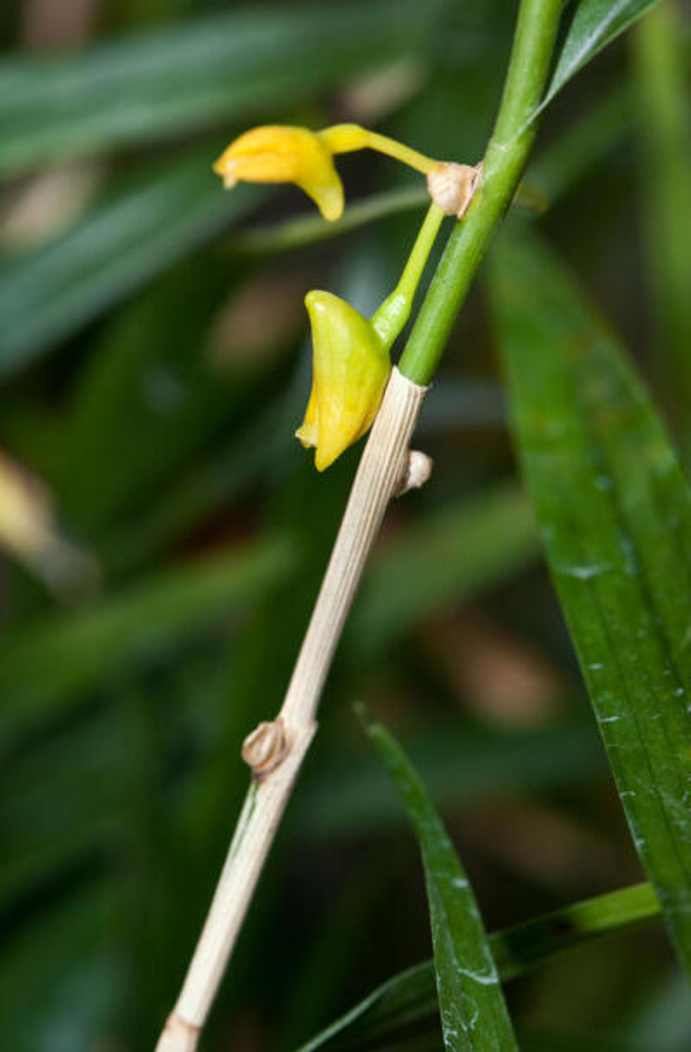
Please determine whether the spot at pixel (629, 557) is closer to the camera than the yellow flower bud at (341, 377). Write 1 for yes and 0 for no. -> 0
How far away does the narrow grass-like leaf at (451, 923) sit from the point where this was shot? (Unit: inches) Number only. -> 6.2
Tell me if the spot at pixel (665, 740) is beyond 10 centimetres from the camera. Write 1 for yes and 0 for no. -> 1
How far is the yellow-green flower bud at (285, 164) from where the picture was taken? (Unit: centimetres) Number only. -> 14.7
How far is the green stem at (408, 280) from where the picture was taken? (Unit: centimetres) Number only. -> 14.2
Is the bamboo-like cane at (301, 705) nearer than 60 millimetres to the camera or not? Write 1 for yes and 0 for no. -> 0
